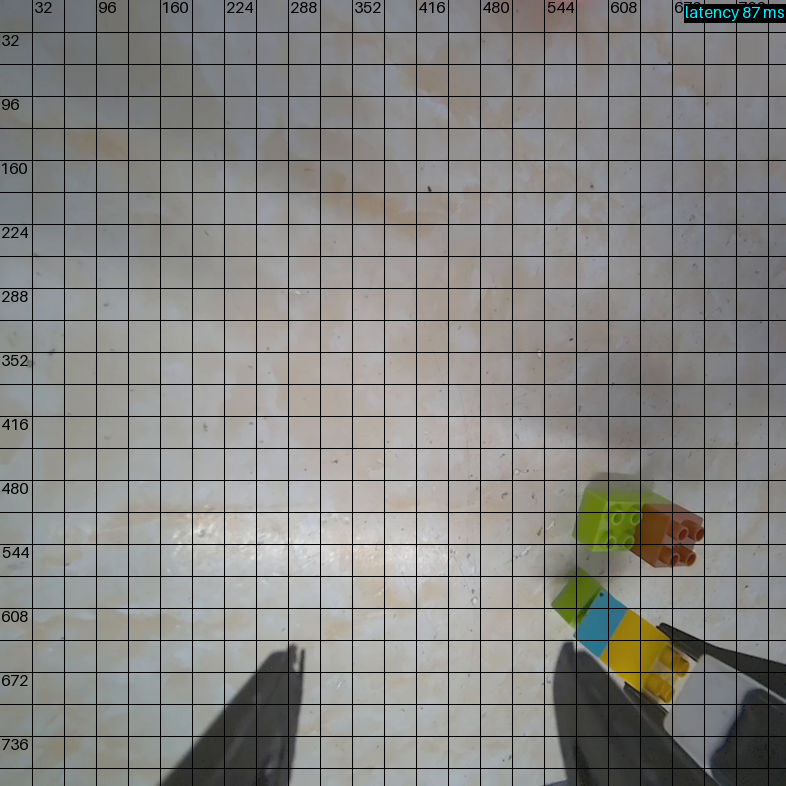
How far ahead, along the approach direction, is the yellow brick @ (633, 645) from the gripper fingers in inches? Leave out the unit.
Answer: 3.8
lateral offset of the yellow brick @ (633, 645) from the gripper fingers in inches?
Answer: 4.6 right
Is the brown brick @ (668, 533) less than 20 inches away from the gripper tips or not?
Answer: yep
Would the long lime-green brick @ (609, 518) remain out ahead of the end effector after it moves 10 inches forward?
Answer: nope
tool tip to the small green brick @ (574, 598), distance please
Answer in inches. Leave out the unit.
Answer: 9.0
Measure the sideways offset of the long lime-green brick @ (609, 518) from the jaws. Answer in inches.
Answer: 4.6 right
